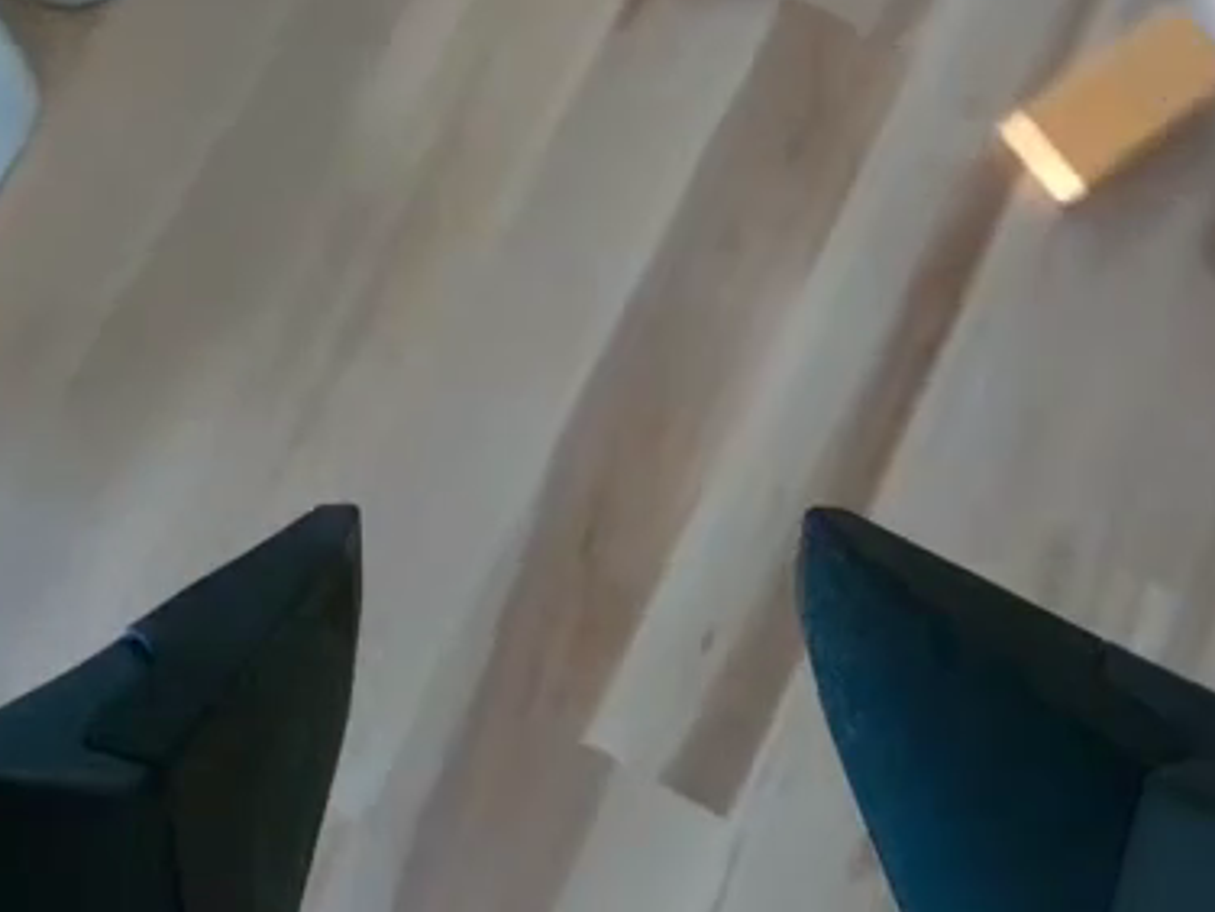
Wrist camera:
If this photo were cut into a left photo and a right photo, which one, right or left, would the orange-yellow block at (1151, 79) mostly be missing from?
A. right
B. left
=> B
Does the orange-yellow block at (1151, 79) appear somewhere other than right of the photo's centre?
A. yes
B. no
=> B
